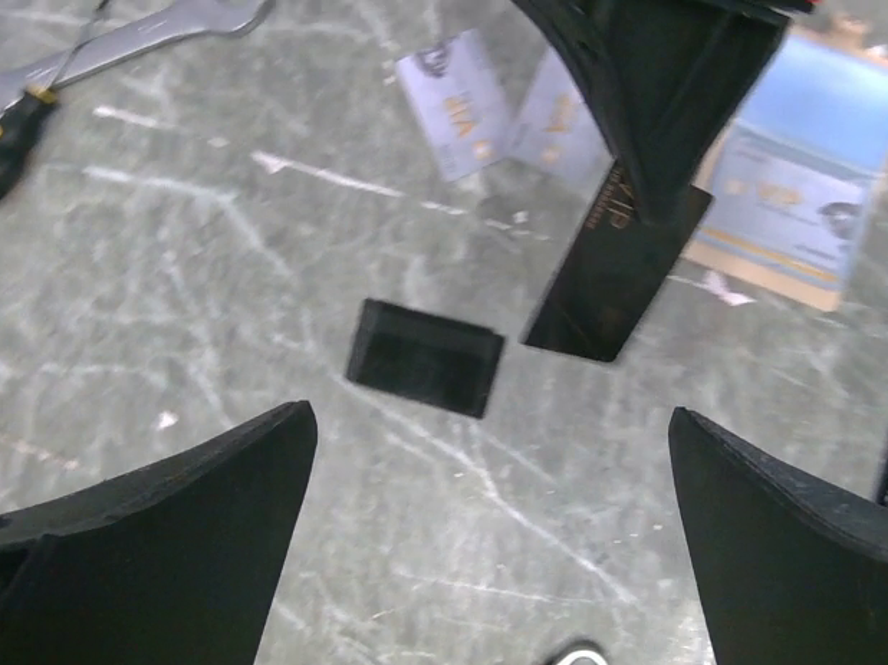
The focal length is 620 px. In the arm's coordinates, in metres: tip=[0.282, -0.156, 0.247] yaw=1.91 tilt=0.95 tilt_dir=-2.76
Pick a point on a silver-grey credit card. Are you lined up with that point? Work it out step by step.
Silver-grey credit card: pixel (447, 75)
Spot straight below the gripper: (532, 401)
Offset right in the picture ≈ -0.056 m
Offset up in the picture ≈ 0.206 m
Picture right, in the arm's axes = (cos(yaw), sin(yaw)) = (cos(1.91), sin(1.91)) = (-0.333, 0.943)
Picture up, in the arm's axes = (-sin(yaw), cos(yaw)) = (-0.943, -0.333)
Move = offset right · picture right + offset up · picture up = -0.056 · (-0.333, 0.943) + 0.206 · (-0.943, -0.333) = (-0.176, -0.121) m
New position = tip + move = (0.282, -0.156) + (-0.176, -0.121) = (0.106, -0.277) m
Distance to move = √((-0.176)² + (-0.121)²) = 0.214 m
Lined up (within 0.02 m)? 0.214 ≥ 0.02, so no
